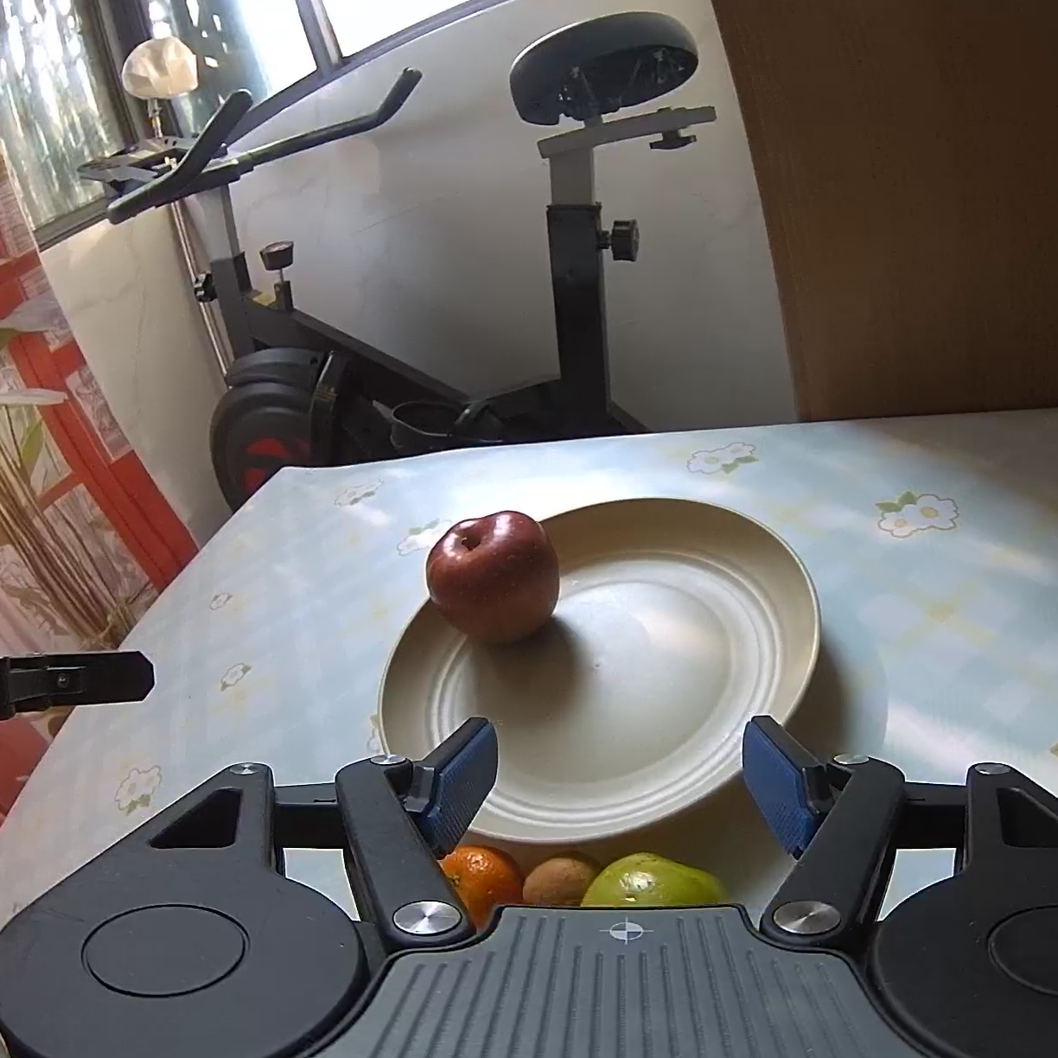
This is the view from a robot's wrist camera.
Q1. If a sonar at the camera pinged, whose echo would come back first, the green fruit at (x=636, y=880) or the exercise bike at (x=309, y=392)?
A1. the green fruit

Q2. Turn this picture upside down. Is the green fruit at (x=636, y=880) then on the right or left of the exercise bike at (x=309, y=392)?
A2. left

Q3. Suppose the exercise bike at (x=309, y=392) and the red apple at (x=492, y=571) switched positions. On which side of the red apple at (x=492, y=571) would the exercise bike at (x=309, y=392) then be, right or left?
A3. right

